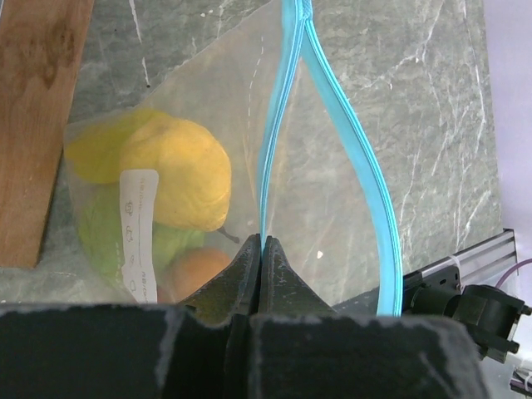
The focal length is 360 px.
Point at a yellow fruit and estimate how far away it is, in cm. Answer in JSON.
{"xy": [91, 153], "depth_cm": 31.0}
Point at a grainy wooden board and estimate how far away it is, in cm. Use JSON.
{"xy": [11, 79], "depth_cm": 28.5}
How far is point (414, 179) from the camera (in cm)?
54.6
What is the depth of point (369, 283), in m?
0.502
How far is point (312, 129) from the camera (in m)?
0.447
